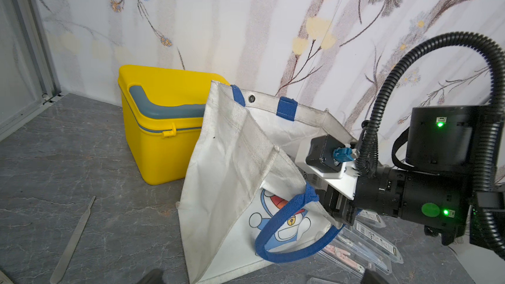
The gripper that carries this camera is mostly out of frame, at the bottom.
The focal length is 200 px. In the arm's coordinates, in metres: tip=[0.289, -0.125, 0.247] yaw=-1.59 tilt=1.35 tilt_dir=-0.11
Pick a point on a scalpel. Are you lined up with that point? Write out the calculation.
Scalpel: pixel (73, 240)
Going straight down, the gripper lands: below the picture
Gap right in the picture: about -0.183 m
Gap up in the picture: about 0.105 m
Picture right, in the arm's axes = (cos(yaw), sin(yaw)) = (cos(-1.59), sin(-1.59)) = (-0.019, -1.000)
Picture up, in the arm's axes = (-sin(yaw), cos(yaw)) = (1.000, -0.019)
Move = gap right * picture right + gap up * picture up = -0.183 * (-0.019, -1.000) + 0.105 * (1.000, -0.019) = (0.108, 0.181) m
New position = tip + move = (0.289, -0.125) + (0.108, 0.181) = (0.397, 0.056) m
Length of the move = sqrt(0.108^2 + 0.181^2) = 0.211 m
Lined up (within 0.02 m)? 0.211 >= 0.02, so no
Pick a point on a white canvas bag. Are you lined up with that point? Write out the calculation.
White canvas bag: pixel (227, 176)
Going straight down, the gripper lands: below the picture
Gap right in the picture: about -0.016 m
Gap up in the picture: about 0.140 m
Picture right, in the arm's axes = (cos(yaw), sin(yaw)) = (cos(-1.59), sin(-1.59)) = (-0.019, -1.000)
Picture up, in the arm's axes = (-sin(yaw), cos(yaw)) = (1.000, -0.019)
Move = gap right * picture right + gap up * picture up = -0.016 * (-0.019, -1.000) + 0.140 * (1.000, -0.019) = (0.140, 0.013) m
New position = tip + move = (0.289, -0.125) + (0.140, 0.013) = (0.429, -0.112) m
Length of the move = sqrt(0.140^2 + 0.013^2) = 0.141 m
Lined up (within 0.02 m)? 0.141 >= 0.02, so no
